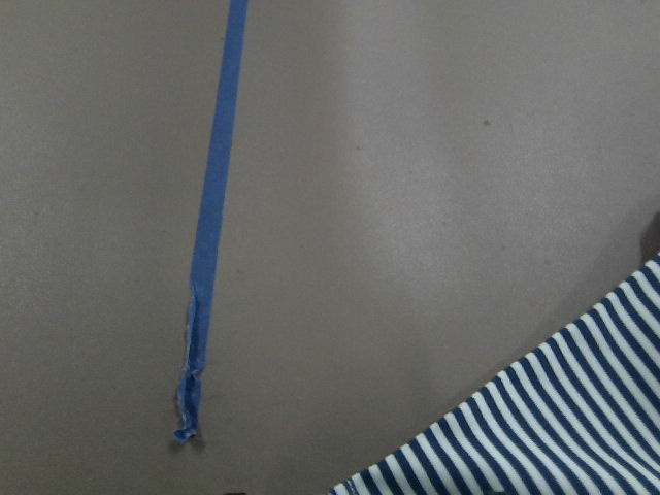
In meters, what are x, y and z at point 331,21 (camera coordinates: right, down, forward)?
(0.001, -0.120, 0.250)

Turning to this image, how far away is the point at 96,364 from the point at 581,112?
9.21 inches

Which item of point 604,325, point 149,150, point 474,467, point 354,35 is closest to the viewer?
point 474,467

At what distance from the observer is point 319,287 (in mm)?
188

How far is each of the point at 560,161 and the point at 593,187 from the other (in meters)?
0.018

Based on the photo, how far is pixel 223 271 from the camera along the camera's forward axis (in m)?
0.191

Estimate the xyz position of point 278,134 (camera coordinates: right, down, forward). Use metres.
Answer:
(-0.024, -0.053, 0.219)

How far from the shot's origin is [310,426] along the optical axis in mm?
166

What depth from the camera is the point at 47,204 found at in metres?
0.205

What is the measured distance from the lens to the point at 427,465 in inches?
6.09

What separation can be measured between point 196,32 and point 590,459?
0.256 metres

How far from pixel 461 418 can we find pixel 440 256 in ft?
0.204

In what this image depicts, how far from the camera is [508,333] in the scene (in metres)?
0.180

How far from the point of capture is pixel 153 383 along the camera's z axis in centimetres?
17.3

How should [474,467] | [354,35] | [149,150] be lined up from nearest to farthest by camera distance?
[474,467] < [149,150] < [354,35]

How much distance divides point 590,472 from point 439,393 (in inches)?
2.06

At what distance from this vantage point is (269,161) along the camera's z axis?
213mm

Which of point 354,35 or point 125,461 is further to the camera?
point 354,35

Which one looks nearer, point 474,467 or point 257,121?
point 474,467

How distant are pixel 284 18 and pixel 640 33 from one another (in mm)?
185

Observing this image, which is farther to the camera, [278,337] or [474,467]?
[278,337]

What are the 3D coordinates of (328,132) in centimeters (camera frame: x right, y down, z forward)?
(-0.1, -5.4, 22.0)

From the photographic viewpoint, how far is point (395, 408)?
0.553 feet
